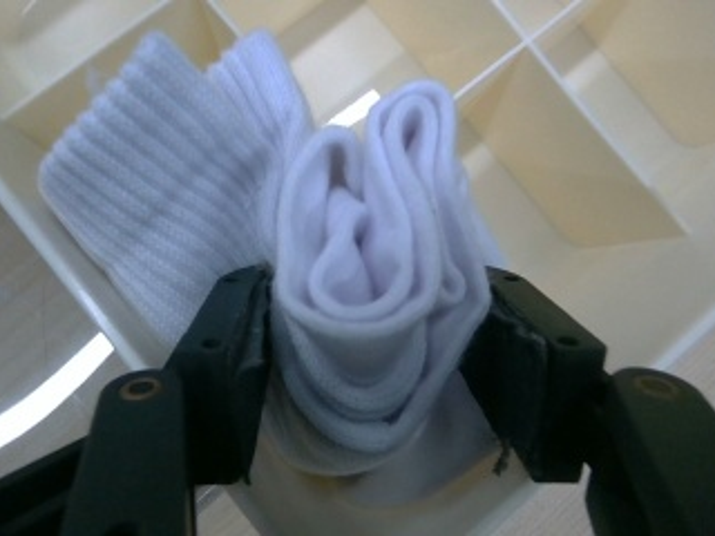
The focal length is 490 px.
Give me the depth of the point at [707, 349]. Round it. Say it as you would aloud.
Eighteen centimetres.
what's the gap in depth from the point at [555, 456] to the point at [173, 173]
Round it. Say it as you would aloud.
Two centimetres.
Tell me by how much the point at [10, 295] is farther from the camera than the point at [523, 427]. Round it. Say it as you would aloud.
Eight centimetres.
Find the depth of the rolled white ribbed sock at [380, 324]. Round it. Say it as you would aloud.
Seven centimetres.
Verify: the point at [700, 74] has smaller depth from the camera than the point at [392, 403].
No.
